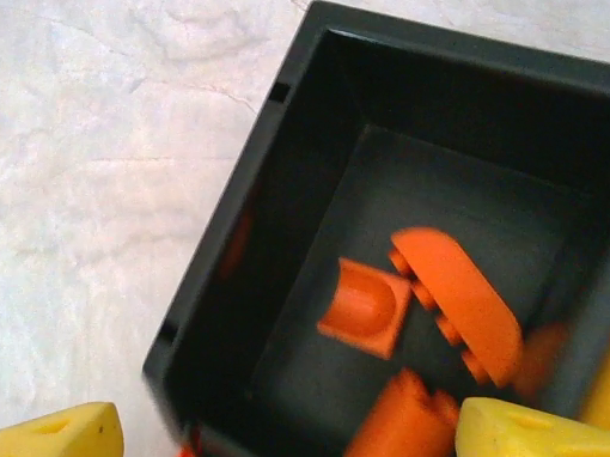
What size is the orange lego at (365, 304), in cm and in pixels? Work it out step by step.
Real span: about 3.3 cm
Edges: (352, 345), (378, 270)
Span in the image = sqrt((378 - 352)^2 + (345 - 270)^2) = 79 px
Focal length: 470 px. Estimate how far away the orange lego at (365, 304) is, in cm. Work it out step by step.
Distance = focal length * real span / span in the image = 470 * 3.3 / 79 = 19.6 cm
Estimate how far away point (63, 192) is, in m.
0.292
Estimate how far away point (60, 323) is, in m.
0.277
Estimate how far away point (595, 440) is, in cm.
7.1
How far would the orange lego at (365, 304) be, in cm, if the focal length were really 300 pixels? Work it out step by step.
Distance = focal length * real span / span in the image = 300 * 3.3 / 79 = 12.5 cm
